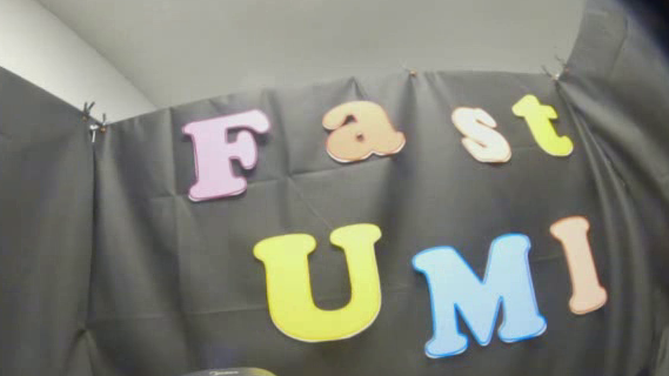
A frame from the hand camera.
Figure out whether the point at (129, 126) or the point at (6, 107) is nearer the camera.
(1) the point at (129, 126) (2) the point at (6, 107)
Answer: (2) the point at (6, 107)
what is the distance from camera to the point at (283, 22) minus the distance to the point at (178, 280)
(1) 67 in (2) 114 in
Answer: (1) 67 in
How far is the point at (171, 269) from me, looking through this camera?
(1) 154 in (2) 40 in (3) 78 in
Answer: (2) 40 in
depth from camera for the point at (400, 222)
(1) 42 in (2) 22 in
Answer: (1) 42 in
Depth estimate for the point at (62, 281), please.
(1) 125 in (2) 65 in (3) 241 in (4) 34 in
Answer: (4) 34 in
